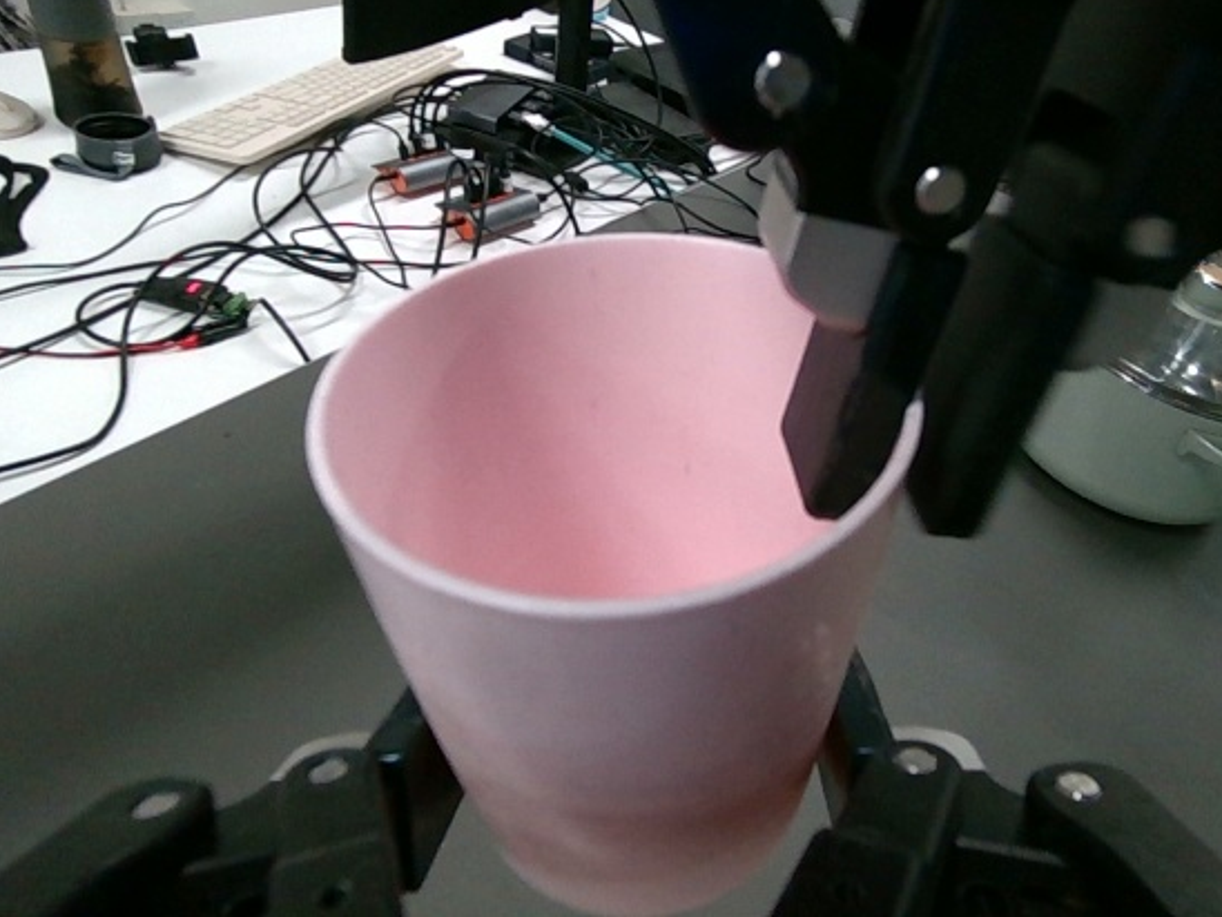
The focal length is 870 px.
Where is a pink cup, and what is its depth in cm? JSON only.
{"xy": [529, 628], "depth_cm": 7.8}
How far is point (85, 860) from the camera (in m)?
0.10
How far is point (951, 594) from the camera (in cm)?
64.8
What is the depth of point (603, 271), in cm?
13.4
